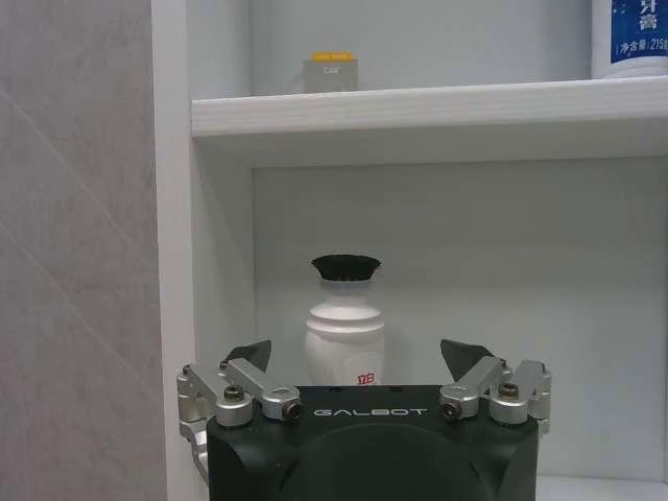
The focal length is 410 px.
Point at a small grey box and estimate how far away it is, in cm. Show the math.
Position in the image: (324, 75)
Edges: (303, 76), (357, 76)
Size in pixels = 357 - 303 = 54 px
Real size: about 3.2 cm
Distance from the camera = focal length * real size / size in pixels = 410 * 3.2 / 54 = 24.3 cm
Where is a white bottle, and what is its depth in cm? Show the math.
Position in the image: (344, 336)
Edges: (309, 320), (380, 320)
Size in pixels = 380 - 309 = 71 px
Real size: about 3.6 cm
Distance from the camera = focal length * real size / size in pixels = 410 * 3.6 / 71 = 20.8 cm
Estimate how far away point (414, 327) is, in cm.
27.7
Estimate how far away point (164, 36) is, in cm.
18.6
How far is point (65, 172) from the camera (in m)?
0.31
